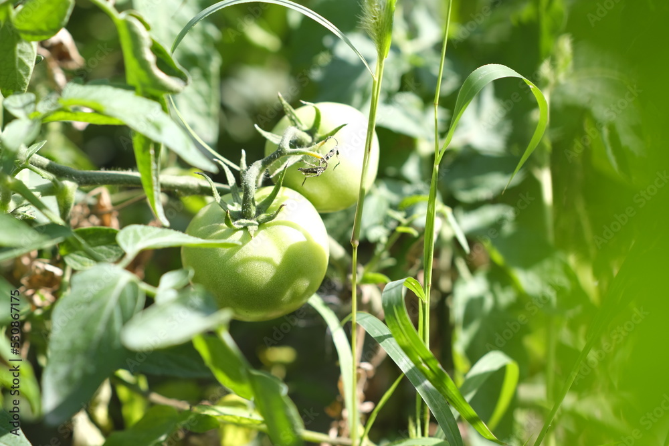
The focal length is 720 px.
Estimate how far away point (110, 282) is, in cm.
24.4
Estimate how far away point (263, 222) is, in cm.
30.8
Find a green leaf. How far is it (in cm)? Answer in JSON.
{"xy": [87, 337], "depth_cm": 23.3}
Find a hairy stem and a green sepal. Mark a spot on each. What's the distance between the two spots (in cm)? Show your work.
Hairy stem: at (126, 178), depth ~ 31.7 cm
Green sepal: at (271, 196), depth ~ 30.3 cm
Gap across the image ~ 6.6 cm
Depth gap = 31.7 - 30.3 = 1.4 cm
Total distance = sqrt(gap across the image**2 + depth gap**2) = sqrt(6.6**2 + 1.4**2) = 6.7 cm
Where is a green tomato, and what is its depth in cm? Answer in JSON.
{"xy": [261, 258], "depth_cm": 29.8}
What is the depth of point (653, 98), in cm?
41.2
